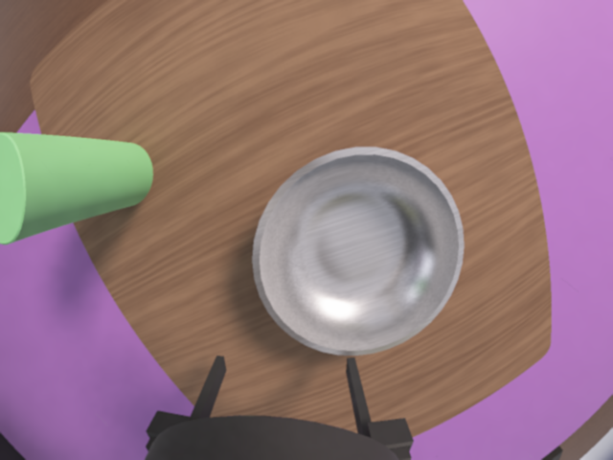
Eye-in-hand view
What's the camera depth reading for the cylinder seen at [65, 181]?
0.070 m
Measure the straight-line distance from the cylinder seen at [65, 181] to the bowl seen at [358, 251].
0.133 m
Camera distance of the bowl seen at [358, 251]?
0.145 m
What's the camera's distance to point [298, 35]?
0.125 m
What's the camera depth reading for point [25, 337]?
0.157 m
the depth at point [146, 198]?
0.139 m
Please report the distance between the lens and point [297, 294].
0.141 m
Say the depth of point [270, 151].
0.137 m
